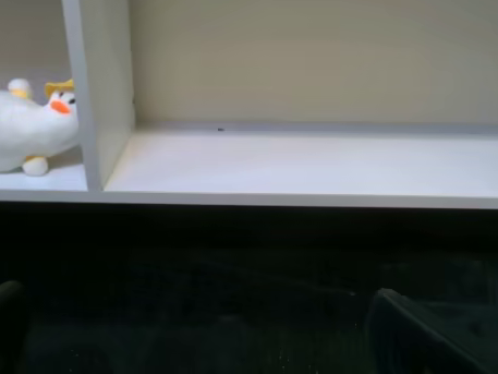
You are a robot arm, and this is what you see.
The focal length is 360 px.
- Determine if the end effector, advanced 8 cm along its pointing direction, would still be short of the white duck plush seen at 17,132. True or false?
= True.
- How far across, left or right, is the white duck plush seen at 17,132 from the jaws (cm)? Digits only. Use signs: + is right.
= -16
